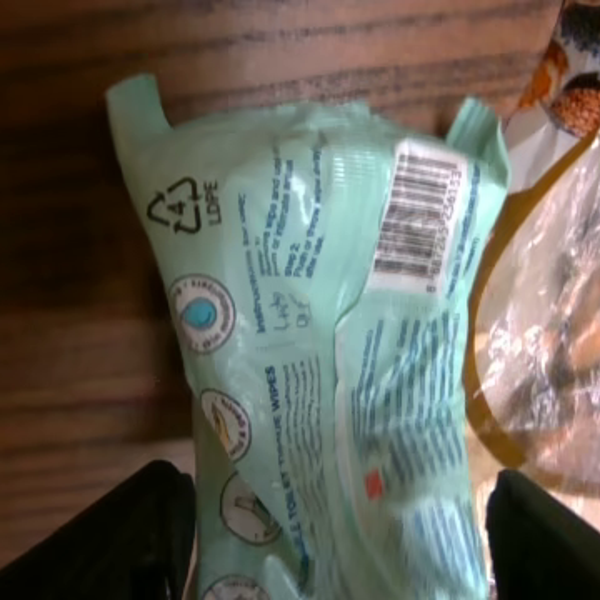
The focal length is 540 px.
Question: In your own frame, how far and which ways do you need to move to touch the pale green packet? (in meters) Positive means left and up and forward.
Answer: 0.002, 0.048, 0.008

Question: Tell me the end-effector-frame translation to the barcode @ (429, 167). (in meters) Positive means left and up and forward.
Answer: -0.016, 0.053, 0.017

